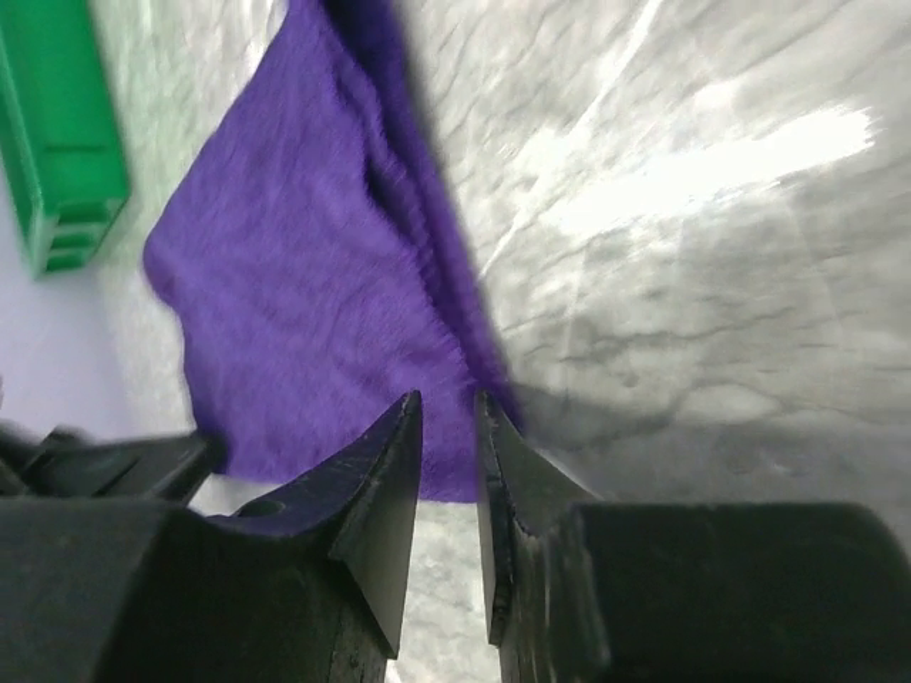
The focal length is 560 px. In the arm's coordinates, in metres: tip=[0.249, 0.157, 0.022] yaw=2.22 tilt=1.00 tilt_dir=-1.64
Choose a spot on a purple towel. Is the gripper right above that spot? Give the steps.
Purple towel: pixel (308, 262)
Spot straight below the gripper: (473, 399)
Error right in the image ≈ -0.089 m
Error up in the image ≈ 0.029 m
Image right, in the arm's axes = (cos(yaw), sin(yaw)) = (cos(2.22), sin(2.22)) = (-0.605, 0.797)
Image up, in the arm's axes = (-sin(yaw), cos(yaw)) = (-0.797, -0.605)
Move = error right × image right + error up × image up = -0.089 × (-0.605, 0.797) + 0.029 × (-0.797, -0.605) = (0.031, -0.088) m
Goal = tip + move = (0.249, 0.157) + (0.031, -0.088) = (0.280, 0.069) m
Length of the move = √(0.031² + (-0.088)²) = 0.093 m
Lined up (within 0.02 m)? 0.093 ≥ 0.02, so no
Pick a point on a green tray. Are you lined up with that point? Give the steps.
Green tray: pixel (61, 150)
Spot straight below the gripper: (473, 399)
Error right in the image ≈ -0.415 m
Error up in the image ≈ 0.079 m
Image right, in the arm's axes = (cos(yaw), sin(yaw)) = (cos(2.22), sin(2.22)) = (-0.605, 0.797)
Image up, in the arm's axes = (-sin(yaw), cos(yaw)) = (-0.797, -0.605)
Move = error right × image right + error up × image up = -0.415 × (-0.605, 0.797) + 0.079 × (-0.797, -0.605) = (0.188, -0.379) m
Goal = tip + move = (0.249, 0.157) + (0.188, -0.379) = (0.437, -0.222) m
Length of the move = √(0.188² + (-0.379)²) = 0.423 m
Lined up (within 0.02 m)? 0.423 ≥ 0.02, so no
